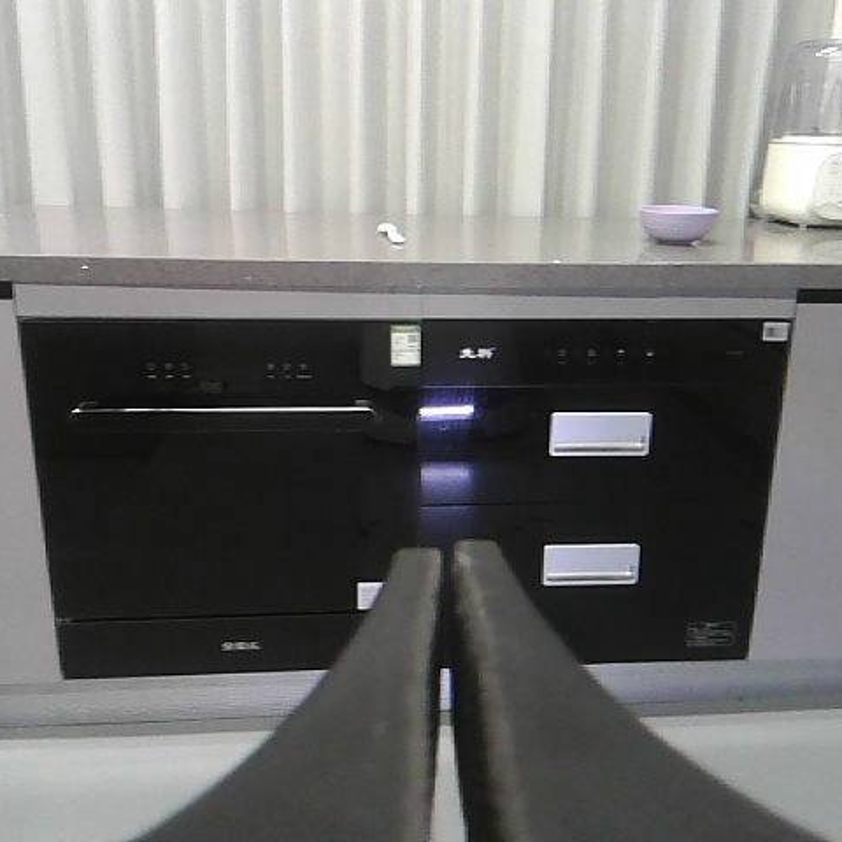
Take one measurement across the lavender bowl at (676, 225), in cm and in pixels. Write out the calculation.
Real size ≈ 11.5 cm
Endpoints: (642, 225), (713, 225)
Size in pixels = 713 - 642 = 71 px
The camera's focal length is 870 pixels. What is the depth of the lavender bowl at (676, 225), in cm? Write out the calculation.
Depth = focal length · real size / size in pixels = 870 · 11.5 / 71 = 140.9 cm
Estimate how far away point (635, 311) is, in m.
1.347
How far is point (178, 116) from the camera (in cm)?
182.1
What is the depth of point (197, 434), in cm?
133.5
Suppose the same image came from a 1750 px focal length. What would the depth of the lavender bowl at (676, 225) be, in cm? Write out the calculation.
Depth = focal length · real size / size in pixels = 1750 · 11.5 / 71 = 283.5 cm
